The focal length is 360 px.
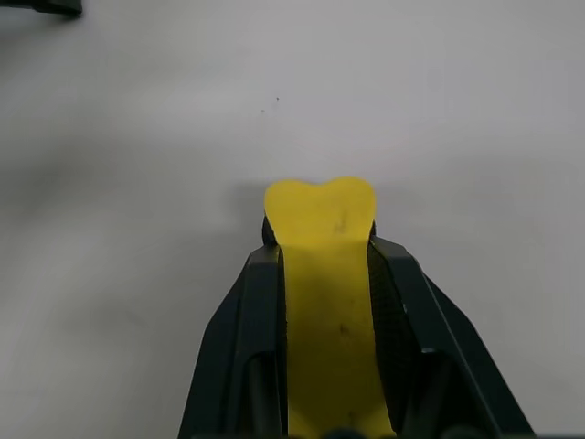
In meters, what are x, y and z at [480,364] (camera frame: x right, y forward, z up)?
(0.032, 0.060, -0.024)

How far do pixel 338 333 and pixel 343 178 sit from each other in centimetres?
4.6

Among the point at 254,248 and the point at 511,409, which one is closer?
the point at 511,409

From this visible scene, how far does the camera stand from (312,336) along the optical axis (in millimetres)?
83

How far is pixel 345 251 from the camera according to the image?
0.094 meters

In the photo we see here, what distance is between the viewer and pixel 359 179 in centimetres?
10.8

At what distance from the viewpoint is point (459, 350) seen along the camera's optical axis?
0.061 meters

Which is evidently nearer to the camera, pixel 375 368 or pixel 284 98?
pixel 375 368

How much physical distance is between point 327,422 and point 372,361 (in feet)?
0.054

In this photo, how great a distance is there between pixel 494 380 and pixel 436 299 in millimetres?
16

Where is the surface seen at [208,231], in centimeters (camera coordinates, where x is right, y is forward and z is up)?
(-2.5, 11.4, -0.4)

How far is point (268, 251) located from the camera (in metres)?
0.087

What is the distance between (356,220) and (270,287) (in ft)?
0.128

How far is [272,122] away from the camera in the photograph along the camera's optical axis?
0.136 metres

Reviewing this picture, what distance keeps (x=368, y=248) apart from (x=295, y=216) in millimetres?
22

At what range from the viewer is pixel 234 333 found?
0.213 ft

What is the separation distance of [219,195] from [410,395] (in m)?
0.082

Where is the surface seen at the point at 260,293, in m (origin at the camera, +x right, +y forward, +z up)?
(-0.005, 0.070, -0.014)

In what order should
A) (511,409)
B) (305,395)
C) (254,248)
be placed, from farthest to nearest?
(254,248)
(305,395)
(511,409)

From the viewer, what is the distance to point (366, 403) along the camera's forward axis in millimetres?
78

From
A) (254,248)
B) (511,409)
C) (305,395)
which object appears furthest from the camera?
(254,248)

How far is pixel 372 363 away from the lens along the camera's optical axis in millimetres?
81

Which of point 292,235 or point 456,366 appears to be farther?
point 292,235
